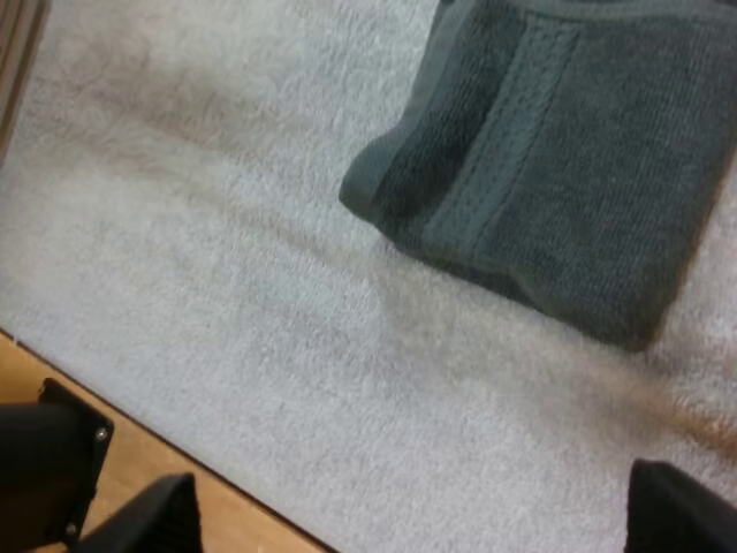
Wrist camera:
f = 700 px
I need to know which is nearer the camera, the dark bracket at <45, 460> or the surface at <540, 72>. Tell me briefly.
Looks like the surface at <540, 72>.

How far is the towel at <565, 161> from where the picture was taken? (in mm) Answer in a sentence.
Its depth is about 339 mm.

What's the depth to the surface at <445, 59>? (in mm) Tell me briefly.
Roughly 364 mm.

